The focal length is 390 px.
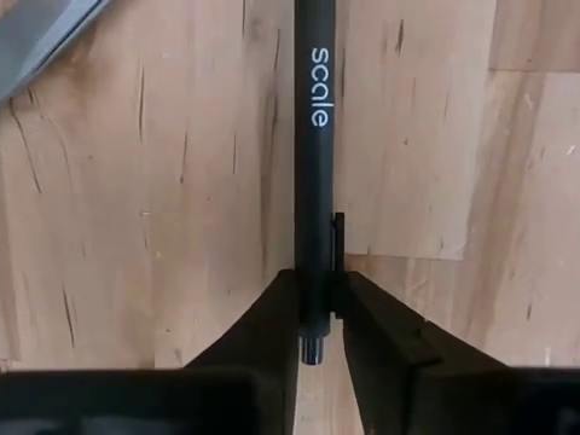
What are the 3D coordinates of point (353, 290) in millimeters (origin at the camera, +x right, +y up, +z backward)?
(15, -17, -92)

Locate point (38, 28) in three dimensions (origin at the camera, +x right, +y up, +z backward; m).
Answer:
(-0.062, 0.047, -0.097)

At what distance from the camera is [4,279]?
0.117 m

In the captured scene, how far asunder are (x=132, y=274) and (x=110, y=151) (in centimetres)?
3.5

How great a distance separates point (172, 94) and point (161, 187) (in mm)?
25

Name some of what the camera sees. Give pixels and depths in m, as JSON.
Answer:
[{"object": "black pen", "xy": [314, 157], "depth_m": 0.094}]

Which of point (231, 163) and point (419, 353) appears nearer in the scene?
point (419, 353)

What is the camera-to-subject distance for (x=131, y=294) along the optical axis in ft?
0.375

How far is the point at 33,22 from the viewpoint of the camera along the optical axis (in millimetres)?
97

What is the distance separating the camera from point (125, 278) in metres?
0.114

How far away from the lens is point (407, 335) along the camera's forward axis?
0.226ft

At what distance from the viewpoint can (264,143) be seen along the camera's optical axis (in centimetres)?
10.3

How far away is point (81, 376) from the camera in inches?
1.40

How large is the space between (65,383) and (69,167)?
0.089m

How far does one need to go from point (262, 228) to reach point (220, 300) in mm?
24

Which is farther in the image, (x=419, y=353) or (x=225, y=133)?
(x=225, y=133)

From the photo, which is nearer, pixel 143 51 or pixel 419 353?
pixel 419 353

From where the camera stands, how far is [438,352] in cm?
6.3
